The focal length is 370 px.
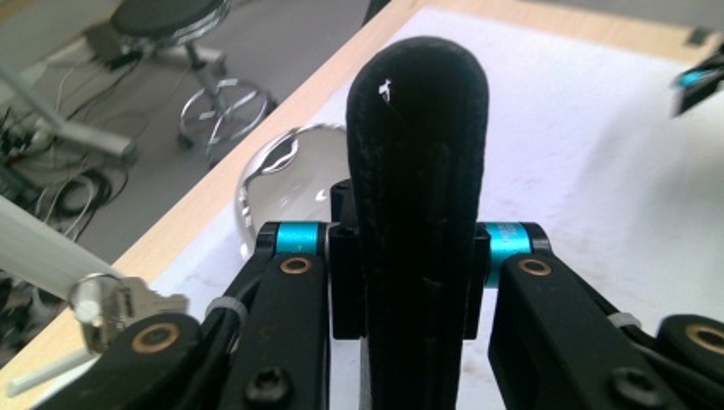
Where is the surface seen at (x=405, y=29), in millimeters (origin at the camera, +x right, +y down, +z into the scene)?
(70, -269, 569)

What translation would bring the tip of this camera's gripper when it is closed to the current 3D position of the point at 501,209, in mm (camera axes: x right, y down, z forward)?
(130, -1, 258)

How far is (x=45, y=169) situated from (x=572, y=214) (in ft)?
5.76

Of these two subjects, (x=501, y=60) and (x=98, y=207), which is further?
(x=98, y=207)

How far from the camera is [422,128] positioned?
0.222ft

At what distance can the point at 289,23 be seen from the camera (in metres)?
1.78

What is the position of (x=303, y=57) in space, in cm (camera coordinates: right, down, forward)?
(-24.8, -63.6, 160.1)

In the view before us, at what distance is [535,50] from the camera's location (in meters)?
0.51

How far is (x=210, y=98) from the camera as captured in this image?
4.219 feet

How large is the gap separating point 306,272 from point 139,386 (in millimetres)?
34

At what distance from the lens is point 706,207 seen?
348 millimetres

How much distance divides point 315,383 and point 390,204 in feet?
0.11

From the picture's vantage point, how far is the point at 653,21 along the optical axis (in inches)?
21.91

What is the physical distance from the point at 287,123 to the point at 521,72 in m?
0.32

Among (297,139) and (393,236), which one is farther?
(297,139)

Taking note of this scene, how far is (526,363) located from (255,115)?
1.45 meters

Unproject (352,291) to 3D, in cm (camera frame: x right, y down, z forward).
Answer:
(-0.2, 2.1, 8.8)

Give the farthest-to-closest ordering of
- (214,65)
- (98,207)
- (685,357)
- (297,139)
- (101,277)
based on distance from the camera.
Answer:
(214,65) > (98,207) > (297,139) > (101,277) > (685,357)

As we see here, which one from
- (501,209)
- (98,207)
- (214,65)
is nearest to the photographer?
(501,209)

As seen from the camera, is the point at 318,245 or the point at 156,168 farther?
the point at 156,168

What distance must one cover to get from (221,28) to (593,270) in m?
1.98

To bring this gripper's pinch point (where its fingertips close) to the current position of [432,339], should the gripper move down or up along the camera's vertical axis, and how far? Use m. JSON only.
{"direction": "down", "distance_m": 0.022}

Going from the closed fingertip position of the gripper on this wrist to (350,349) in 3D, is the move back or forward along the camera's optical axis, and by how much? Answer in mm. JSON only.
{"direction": "forward", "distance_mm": 196}

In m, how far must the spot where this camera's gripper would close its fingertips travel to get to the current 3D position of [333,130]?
0.20

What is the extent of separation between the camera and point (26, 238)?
5.44 inches

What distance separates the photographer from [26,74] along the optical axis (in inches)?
69.08

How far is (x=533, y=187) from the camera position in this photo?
381 mm
